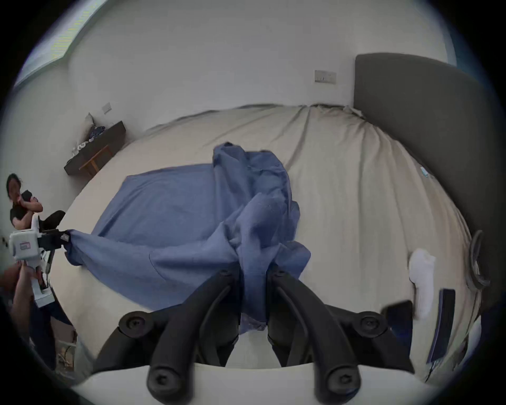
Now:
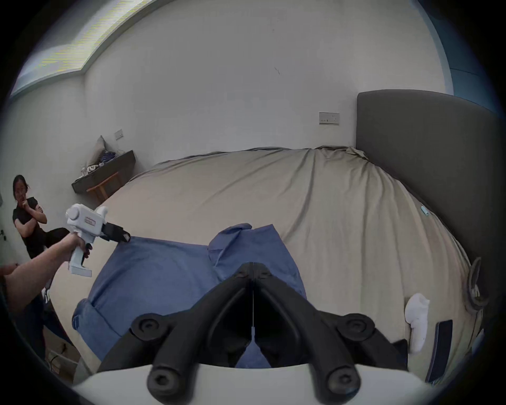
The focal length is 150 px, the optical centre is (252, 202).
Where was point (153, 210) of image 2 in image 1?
[142, 169]
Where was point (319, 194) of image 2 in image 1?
[313, 143]
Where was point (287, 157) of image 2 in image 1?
[280, 112]
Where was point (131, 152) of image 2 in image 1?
[120, 122]
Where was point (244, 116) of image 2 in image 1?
[235, 74]
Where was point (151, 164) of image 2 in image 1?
[141, 131]
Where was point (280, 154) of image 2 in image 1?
[273, 110]
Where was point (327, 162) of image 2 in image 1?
[322, 117]
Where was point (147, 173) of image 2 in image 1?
[137, 139]
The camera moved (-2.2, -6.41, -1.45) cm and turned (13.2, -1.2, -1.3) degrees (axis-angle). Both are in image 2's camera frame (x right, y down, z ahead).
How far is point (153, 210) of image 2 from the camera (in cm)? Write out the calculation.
Same point in image 1: (142, 169)
Lens distortion: too large to triangulate
Depth ≈ 57.1 cm
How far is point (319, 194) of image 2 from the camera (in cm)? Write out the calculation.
Same point in image 1: (313, 143)
Lens distortion: too large to triangulate
Depth ≈ 53.5 cm
